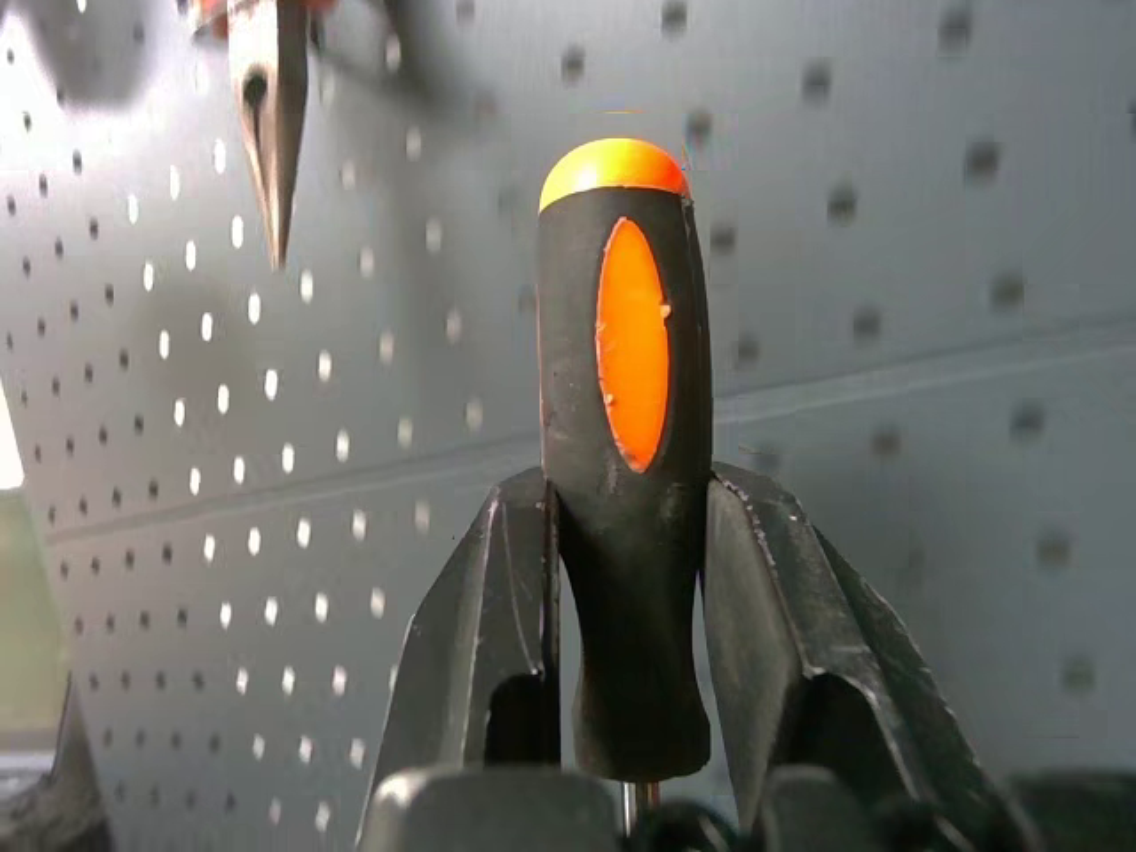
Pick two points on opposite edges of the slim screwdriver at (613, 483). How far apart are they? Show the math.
Physical size: about 2.0 cm
Edges: (553, 485), (709, 480)
Size in pixels = sqrt((709 - 553)^2 + (485 - 480)^2) = 156 px
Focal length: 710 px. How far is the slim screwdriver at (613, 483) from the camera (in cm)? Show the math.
Distance from the camera = focal length * physical size / size in pixels = 710 * 2.0 / 156 = 9.1 cm
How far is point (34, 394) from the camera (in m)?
0.28
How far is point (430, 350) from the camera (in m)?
0.19
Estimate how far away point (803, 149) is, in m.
0.15
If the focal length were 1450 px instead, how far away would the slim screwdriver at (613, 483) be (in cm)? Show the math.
Distance from the camera = focal length * physical size / size in pixels = 1450 * 2.0 / 156 = 18.6 cm
